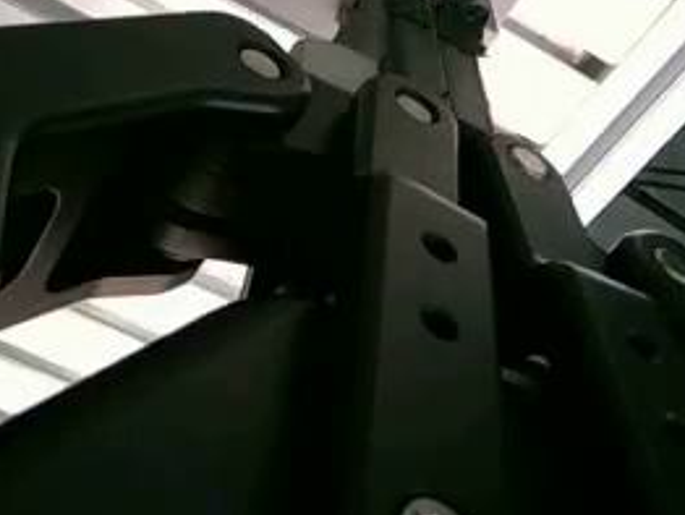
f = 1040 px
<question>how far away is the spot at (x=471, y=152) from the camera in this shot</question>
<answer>Maybe 131mm.</answer>
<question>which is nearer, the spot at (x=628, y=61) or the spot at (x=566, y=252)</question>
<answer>It looks like the spot at (x=566, y=252) is nearer.</answer>
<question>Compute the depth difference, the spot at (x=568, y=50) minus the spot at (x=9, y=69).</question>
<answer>by 264mm</answer>
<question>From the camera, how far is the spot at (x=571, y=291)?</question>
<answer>It's 100mm away.</answer>
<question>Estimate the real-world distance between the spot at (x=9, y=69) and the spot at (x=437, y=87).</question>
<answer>My estimate is 69mm.</answer>
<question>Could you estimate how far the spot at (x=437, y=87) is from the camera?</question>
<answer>Somewhere near 144mm.</answer>
